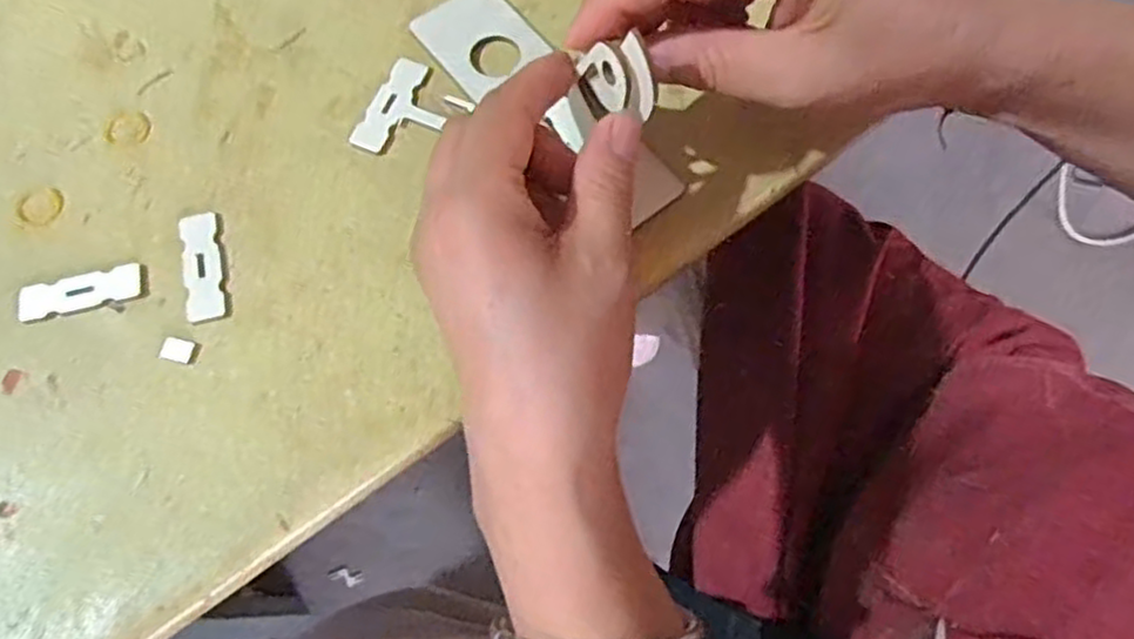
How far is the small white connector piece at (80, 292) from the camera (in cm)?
33.2
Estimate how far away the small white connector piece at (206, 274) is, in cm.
33.5
